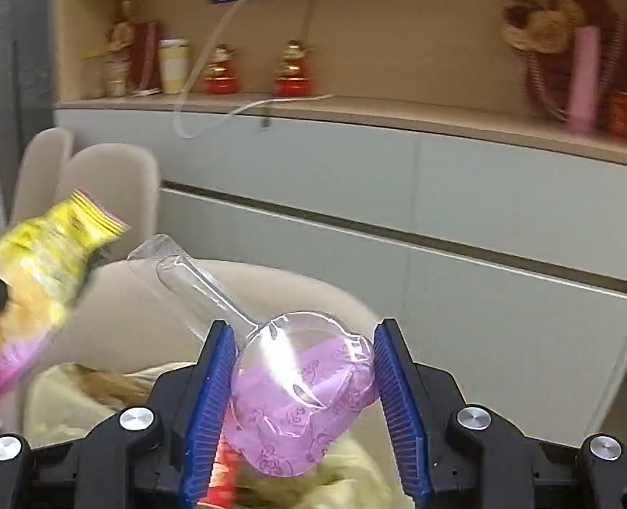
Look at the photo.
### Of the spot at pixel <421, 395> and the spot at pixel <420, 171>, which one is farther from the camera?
The spot at pixel <420, 171>.

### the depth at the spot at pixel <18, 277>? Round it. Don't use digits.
Nineteen centimetres.

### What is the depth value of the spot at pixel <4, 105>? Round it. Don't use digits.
One hundred fifty-nine centimetres.

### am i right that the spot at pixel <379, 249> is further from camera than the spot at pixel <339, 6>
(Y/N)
N.

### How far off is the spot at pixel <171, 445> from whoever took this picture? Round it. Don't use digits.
Seven centimetres.

